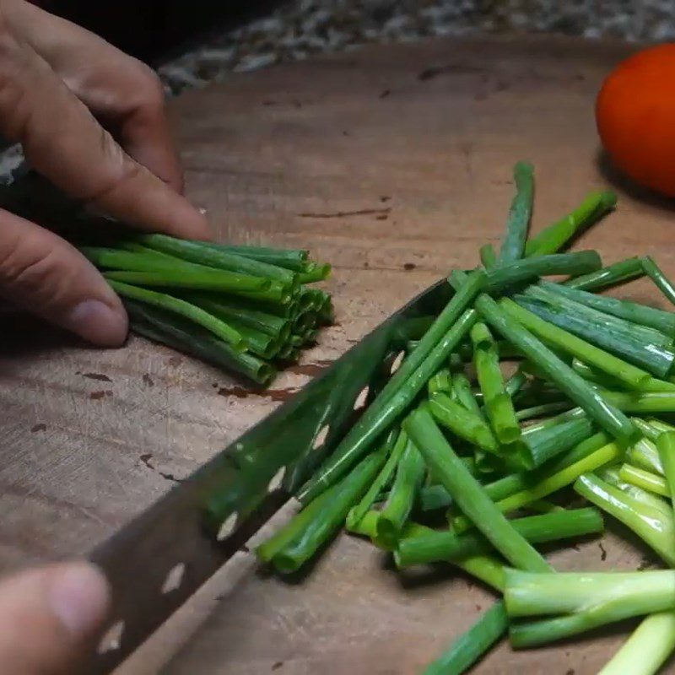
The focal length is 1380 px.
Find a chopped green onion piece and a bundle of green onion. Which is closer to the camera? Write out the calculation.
Chopped green onion piece: at (402, 386), depth ≈ 34.6 cm
Bundle of green onion: at (218, 298), depth ≈ 38.2 cm
Comparison: 34.6 < 38.2
Answer: chopped green onion piece
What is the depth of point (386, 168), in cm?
45.4
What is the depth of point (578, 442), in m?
0.328
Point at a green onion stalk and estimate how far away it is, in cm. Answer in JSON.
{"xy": [469, 492], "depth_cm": 31.5}
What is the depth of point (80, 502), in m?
0.349
